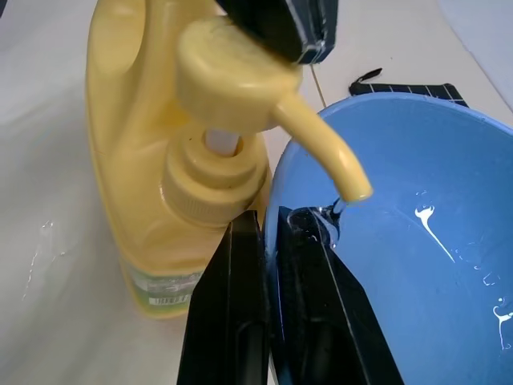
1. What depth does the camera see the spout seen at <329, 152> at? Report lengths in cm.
6.3 cm
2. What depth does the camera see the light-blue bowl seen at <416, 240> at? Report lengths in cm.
14.7 cm
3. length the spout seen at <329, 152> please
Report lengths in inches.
1.1 in
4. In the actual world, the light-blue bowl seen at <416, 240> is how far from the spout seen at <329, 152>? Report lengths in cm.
10.8 cm
